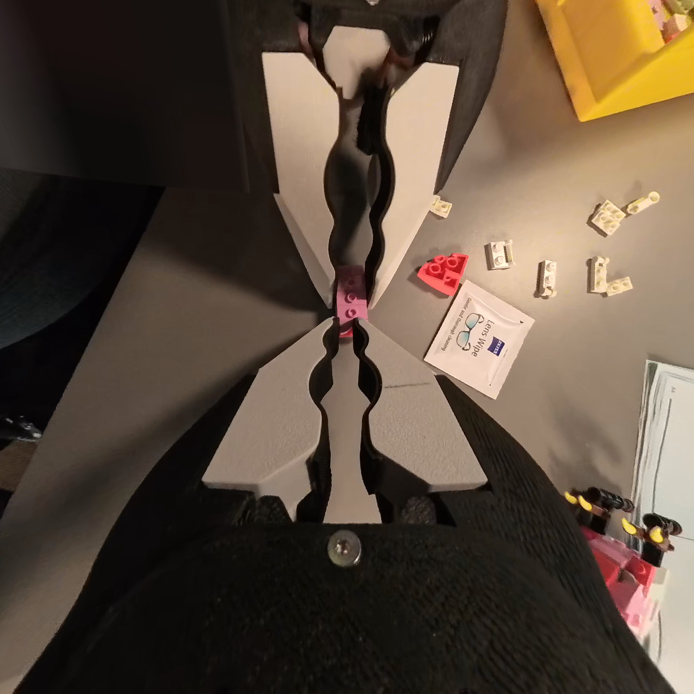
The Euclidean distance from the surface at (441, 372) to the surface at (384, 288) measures 0.063 m.
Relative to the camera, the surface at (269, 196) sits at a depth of 0.167 m.
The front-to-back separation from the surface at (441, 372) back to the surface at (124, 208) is 0.043 m.
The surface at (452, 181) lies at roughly 0.181 m from the camera.
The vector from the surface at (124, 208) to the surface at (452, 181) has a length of 0.235 m.
